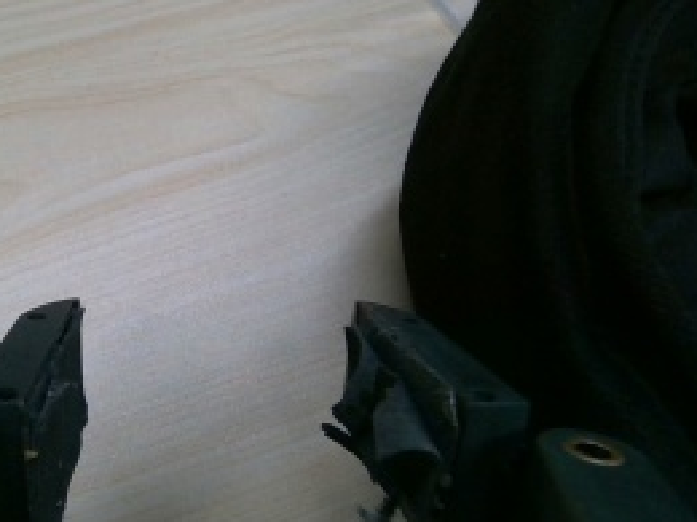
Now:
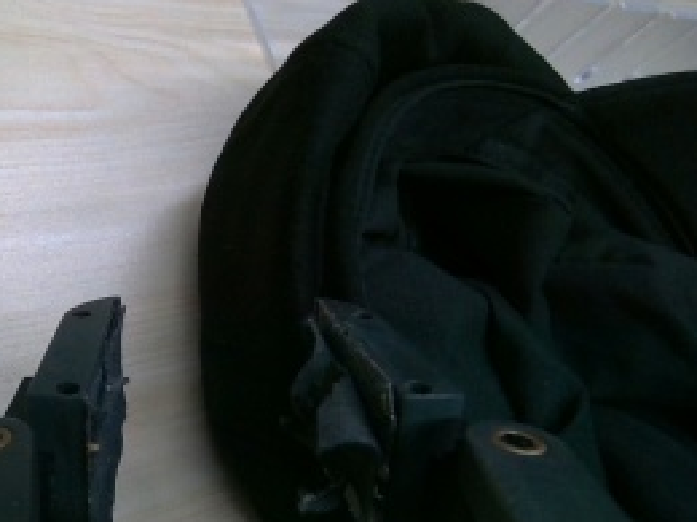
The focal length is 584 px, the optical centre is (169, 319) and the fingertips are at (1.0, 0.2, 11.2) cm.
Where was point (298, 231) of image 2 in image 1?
[539, 218]
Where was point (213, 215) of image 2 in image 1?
[415, 219]
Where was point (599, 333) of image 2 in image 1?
out of view
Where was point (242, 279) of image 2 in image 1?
[470, 291]
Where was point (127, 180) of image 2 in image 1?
[306, 203]
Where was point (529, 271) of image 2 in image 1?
out of view
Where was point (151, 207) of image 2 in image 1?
[339, 226]
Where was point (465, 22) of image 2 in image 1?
out of view
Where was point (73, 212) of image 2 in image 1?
[252, 251]
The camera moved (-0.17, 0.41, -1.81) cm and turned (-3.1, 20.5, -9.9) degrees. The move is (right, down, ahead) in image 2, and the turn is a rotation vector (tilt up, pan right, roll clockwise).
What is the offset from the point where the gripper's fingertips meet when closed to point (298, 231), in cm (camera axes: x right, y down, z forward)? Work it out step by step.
In image 1: (539, 218)
Lens distortion: small, but there's too little parallax to triangulate reliably
Estimated depth ≈ 13.5 cm
Right of the camera = (x − centre x) × depth ÷ focal length = (298 − 169) × 13.5 ÷ 584 = 3.0 cm
Down from the camera = (y − centre y) × depth ÷ focal length = (231 − 319) × 13.5 ÷ 584 = -2.0 cm
From the fingertips = (right, down, depth) − fingertips = (3.0, -2.0, 13.5) − (1.0, 0.2, 11.2) = (2.0, -2.2, 2.3) cm
Between the fingers? no
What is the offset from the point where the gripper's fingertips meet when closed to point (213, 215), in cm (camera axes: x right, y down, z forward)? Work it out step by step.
In image 1: (415, 219)
Lens distortion: small
With the camera's turn undone = (415, 219) rotated by (3.1, -20.5, 9.9) degrees = (210, 219)
Disparity in y = 219 − 215 = 4 px, too small to triangulate
Estimated depth ≈ 17.3 cm
Right of the camera = (x − centre x) × depth ÷ focal length = (213 − 169) × 17.3 ÷ 584 = 1.3 cm
Down from the camera = (y − centre y) × depth ÷ focal length = (215 − 319) × 17.3 ÷ 584 = -3.1 cm
From the fingertips = (right, down, depth) − fingertips = (1.3, -3.1, 17.3) − (1.0, 0.2, 11.2) = (0.3, -3.3, 6.1) cm
Between the fingers? no
